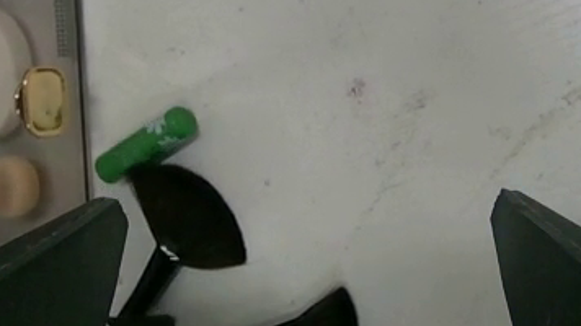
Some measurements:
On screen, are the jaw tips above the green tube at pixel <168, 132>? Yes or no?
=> no
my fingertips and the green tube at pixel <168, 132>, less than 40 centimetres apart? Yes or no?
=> yes
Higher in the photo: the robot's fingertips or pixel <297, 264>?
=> the robot's fingertips
